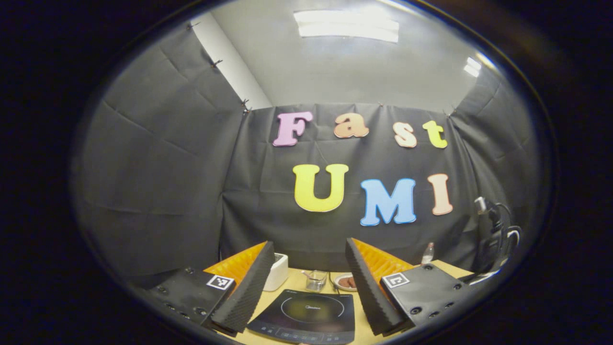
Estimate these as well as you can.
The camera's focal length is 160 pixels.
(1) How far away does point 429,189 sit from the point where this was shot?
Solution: 813 millimeters
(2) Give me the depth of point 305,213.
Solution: 927 millimeters
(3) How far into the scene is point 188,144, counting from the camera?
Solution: 700 millimeters
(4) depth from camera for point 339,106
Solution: 1205 millimeters
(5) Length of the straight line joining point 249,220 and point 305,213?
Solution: 396 millimeters
